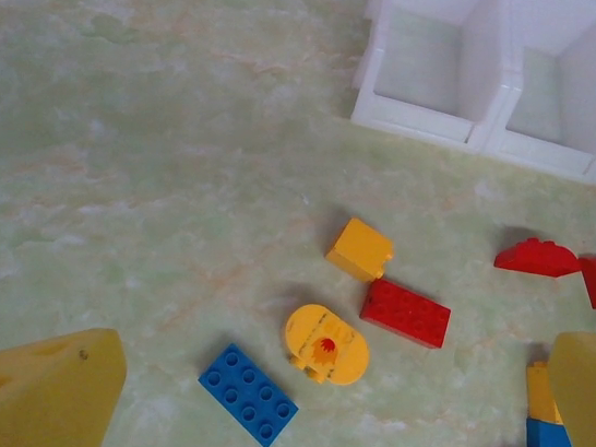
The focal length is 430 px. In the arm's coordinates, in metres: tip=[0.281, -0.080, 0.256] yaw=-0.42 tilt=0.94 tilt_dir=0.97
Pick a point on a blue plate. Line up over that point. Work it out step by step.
Blue plate: at (247, 393)
Spot straight below the gripper: (256, 359)
Offset right in the image: about -0.005 m
Offset up in the image: about -0.022 m
Image right, in the arm's axes = (cos(yaw), sin(yaw)) = (cos(-0.42), sin(-0.42)) = (0.913, -0.408)
Image up, in the arm's axes = (-sin(yaw), cos(yaw)) = (0.408, 0.913)
Move = offset right * image right + offset up * image up = -0.005 * (0.913, -0.408) + (-0.022) * (0.408, 0.913) = (-0.014, -0.018) m
New position = tip + move = (0.281, -0.080) + (-0.014, -0.018) = (0.267, -0.098) m
Length of the move = sqrt((-0.014)^2 + (-0.018)^2) = 0.023 m
Lined up already (within 0.02 m)? 0.023 >= 0.02, so no
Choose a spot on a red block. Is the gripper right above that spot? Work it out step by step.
Red block: at (405, 312)
Spot straight below the gripper: (256, 359)
Offset right in the image: about 0.109 m
Offset up in the image: about 0.036 m
Image right, in the arm's axes = (cos(yaw), sin(yaw)) = (cos(-0.42), sin(-0.42)) = (0.913, -0.408)
Image up, in the arm's axes = (-sin(yaw), cos(yaw)) = (0.408, 0.913)
Move = offset right * image right + offset up * image up = 0.109 * (0.913, -0.408) + 0.036 * (0.408, 0.913) = (0.114, -0.012) m
New position = tip + move = (0.281, -0.080) + (0.114, -0.012) = (0.395, -0.092) m
Length of the move = sqrt(0.114^2 + (-0.012)^2) = 0.115 m
Lined up (within 0.02 m)? 0.115 >= 0.02, so no
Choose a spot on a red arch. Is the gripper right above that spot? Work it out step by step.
Red arch: at (538, 257)
Spot straight below the gripper: (256, 359)
Offset right in the image: about 0.225 m
Offset up in the image: about 0.084 m
Image right, in the arm's axes = (cos(yaw), sin(yaw)) = (cos(-0.42), sin(-0.42)) = (0.913, -0.408)
Image up, in the arm's axes = (-sin(yaw), cos(yaw)) = (0.408, 0.913)
Move = offset right * image right + offset up * image up = 0.225 * (0.913, -0.408) + 0.084 * (0.408, 0.913) = (0.240, -0.015) m
New position = tip + move = (0.281, -0.080) + (0.240, -0.015) = (0.521, -0.095) m
Length of the move = sqrt(0.240^2 + (-0.015)^2) = 0.240 m
Lined up (within 0.02 m)? 0.240 >= 0.02, so no
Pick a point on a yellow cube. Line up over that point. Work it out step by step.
Yellow cube: at (359, 248)
Spot straight below the gripper: (256, 359)
Offset right in the image: about 0.069 m
Offset up in the image: about 0.080 m
Image right, in the arm's axes = (cos(yaw), sin(yaw)) = (cos(-0.42), sin(-0.42)) = (0.913, -0.408)
Image up, in the arm's axes = (-sin(yaw), cos(yaw)) = (0.408, 0.913)
Move = offset right * image right + offset up * image up = 0.069 * (0.913, -0.408) + 0.080 * (0.408, 0.913) = (0.096, 0.045) m
New position = tip + move = (0.281, -0.080) + (0.096, 0.045) = (0.377, -0.035) m
Length of the move = sqrt(0.096^2 + 0.045^2) = 0.106 m
Lined up already (within 0.02 m)? 0.106 >= 0.02, so no
